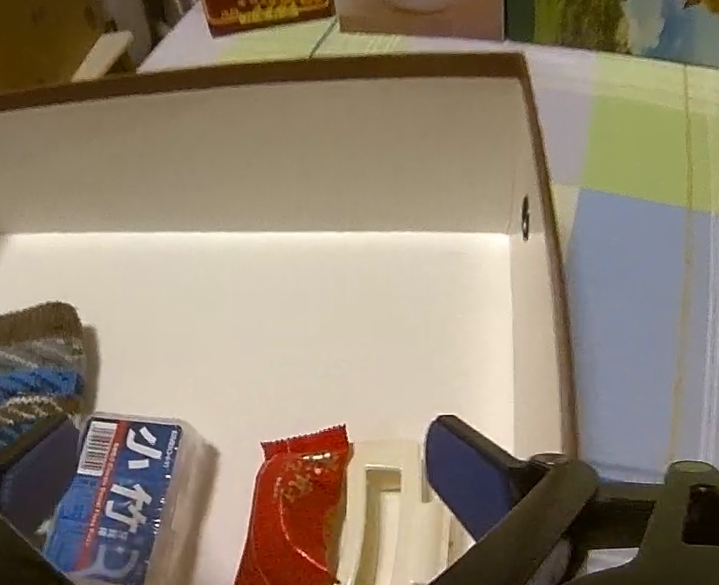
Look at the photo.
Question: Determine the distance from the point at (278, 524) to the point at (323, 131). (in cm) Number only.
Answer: 17.8

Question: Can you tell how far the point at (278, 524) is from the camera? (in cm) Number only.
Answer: 23.6

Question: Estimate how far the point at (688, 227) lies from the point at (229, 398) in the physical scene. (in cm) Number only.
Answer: 27.0

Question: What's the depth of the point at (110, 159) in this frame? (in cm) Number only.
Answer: 33.0

